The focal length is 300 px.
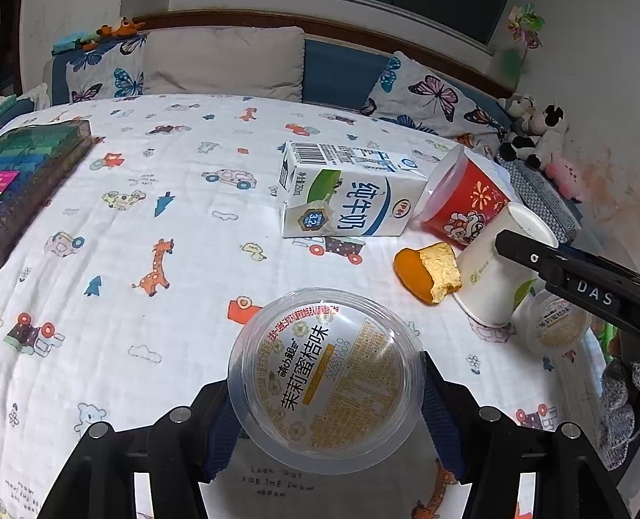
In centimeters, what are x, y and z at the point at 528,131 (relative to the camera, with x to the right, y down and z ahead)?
(91.3, -59.2, 101.1)

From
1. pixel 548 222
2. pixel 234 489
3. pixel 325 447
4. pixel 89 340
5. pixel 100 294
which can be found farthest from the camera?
pixel 548 222

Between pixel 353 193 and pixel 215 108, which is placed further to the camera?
pixel 215 108

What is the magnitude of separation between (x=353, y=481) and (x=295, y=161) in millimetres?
195

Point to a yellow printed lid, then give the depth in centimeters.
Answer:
(326, 379), 10.2 centimeters

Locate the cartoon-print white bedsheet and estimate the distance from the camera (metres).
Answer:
[89, 338], 0.143 metres

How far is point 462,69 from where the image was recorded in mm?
1196

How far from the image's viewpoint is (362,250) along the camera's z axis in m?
0.240

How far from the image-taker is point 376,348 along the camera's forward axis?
0.107 meters

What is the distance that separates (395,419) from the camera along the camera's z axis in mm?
95

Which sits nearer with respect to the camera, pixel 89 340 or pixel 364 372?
pixel 364 372

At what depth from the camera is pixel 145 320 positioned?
162mm

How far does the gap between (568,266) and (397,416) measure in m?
0.112

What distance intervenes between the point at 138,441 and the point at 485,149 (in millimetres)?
1280

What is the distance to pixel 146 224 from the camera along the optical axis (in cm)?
21.4

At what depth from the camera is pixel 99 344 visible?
0.467ft

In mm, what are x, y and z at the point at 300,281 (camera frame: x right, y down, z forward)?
(-14, 15, 206)

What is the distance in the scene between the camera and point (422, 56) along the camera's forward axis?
116.9 centimetres

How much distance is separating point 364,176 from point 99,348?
0.208 meters
